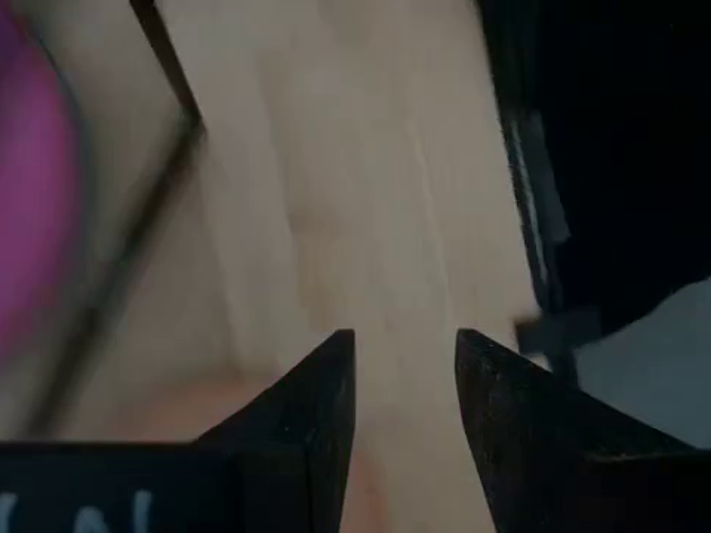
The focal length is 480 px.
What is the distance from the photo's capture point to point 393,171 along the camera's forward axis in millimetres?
321

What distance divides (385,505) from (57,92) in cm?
28.2

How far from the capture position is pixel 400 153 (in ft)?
1.057

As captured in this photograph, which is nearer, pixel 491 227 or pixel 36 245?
pixel 36 245

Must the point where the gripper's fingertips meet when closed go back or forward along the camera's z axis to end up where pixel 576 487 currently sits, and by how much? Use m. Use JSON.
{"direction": "back", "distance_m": 0.053}

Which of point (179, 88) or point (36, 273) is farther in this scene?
point (179, 88)

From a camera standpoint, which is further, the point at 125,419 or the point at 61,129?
the point at 125,419

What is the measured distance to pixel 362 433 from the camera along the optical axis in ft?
0.994

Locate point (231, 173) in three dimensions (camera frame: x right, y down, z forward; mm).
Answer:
(-76, -57, 299)

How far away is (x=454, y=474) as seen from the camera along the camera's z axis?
312 mm

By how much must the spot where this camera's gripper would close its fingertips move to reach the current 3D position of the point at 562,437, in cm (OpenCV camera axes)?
(1.3, 0.2, -4.9)

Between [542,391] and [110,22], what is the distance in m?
0.324

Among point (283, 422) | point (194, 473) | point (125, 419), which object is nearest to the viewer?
point (194, 473)

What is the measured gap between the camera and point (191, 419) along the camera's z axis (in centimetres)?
28.0

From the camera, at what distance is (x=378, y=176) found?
12.55 inches

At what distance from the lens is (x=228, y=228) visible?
296 mm

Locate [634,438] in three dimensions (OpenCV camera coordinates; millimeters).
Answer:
(35, 21, 58)

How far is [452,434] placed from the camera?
0.317 meters

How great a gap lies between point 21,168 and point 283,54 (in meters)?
0.174

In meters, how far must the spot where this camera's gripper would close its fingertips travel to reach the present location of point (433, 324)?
0.217

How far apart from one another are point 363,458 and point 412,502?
44mm

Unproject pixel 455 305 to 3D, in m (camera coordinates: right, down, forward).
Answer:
(0.068, 0.027, 0.324)

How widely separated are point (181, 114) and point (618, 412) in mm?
292

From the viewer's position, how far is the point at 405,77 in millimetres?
325

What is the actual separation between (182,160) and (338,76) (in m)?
0.114

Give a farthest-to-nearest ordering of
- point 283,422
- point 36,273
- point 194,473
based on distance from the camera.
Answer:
point 36,273
point 283,422
point 194,473

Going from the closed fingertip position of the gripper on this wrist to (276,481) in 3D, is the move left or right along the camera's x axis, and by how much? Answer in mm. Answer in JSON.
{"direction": "left", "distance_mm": 21}
